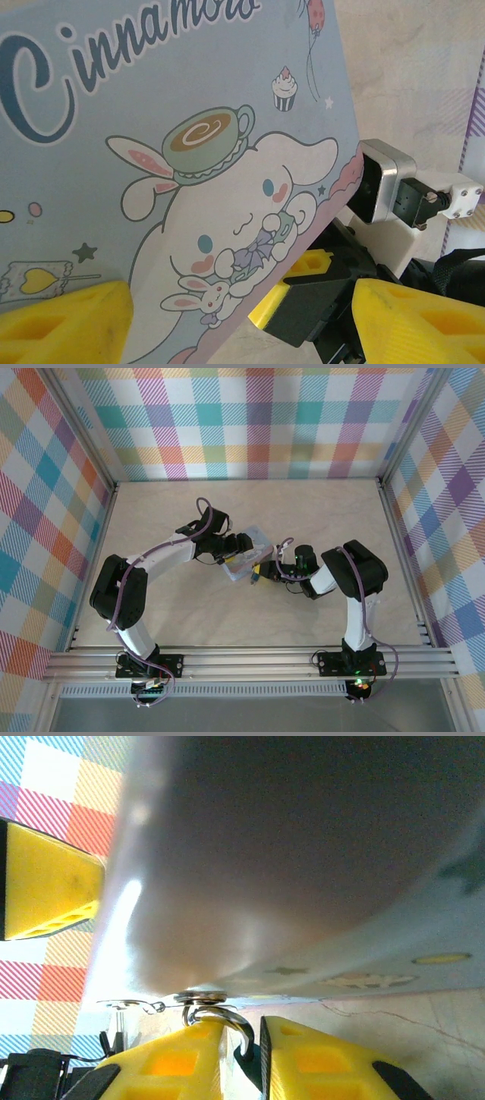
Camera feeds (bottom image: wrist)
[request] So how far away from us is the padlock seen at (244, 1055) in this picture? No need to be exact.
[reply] 11 cm
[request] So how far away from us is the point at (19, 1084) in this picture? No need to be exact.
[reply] 36 cm
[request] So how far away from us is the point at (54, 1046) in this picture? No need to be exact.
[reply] 70 cm
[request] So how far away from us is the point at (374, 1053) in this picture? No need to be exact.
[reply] 7 cm
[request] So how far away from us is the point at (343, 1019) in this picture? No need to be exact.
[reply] 9 cm
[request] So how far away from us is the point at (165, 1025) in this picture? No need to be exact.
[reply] 29 cm
